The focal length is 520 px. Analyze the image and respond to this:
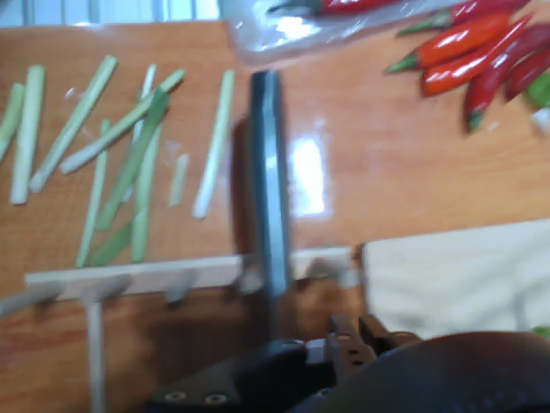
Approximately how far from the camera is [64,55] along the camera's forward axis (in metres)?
0.350

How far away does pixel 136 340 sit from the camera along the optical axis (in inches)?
13.89

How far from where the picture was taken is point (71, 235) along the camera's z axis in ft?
1.150

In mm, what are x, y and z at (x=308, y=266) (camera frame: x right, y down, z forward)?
(22, 40, 344)

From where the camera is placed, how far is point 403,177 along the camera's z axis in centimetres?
36.9

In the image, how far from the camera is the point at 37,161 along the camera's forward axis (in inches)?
13.74

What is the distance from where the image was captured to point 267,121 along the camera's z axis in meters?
0.263

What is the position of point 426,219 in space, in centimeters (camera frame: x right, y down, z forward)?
(10.7, 0.9, 36.9)

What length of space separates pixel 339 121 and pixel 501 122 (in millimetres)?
116

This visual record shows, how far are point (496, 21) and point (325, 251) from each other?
0.635 ft

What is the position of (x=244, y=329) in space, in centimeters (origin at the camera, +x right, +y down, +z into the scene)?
(-2.1, 8.5, 35.8)

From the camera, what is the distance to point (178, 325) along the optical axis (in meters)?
0.355

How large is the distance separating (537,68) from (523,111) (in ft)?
0.101

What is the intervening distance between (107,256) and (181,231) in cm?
5.3

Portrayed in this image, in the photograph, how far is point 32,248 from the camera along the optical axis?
0.349m

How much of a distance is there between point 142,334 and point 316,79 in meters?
0.214

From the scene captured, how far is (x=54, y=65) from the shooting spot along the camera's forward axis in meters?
0.350

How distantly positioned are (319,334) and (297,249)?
2.38 inches
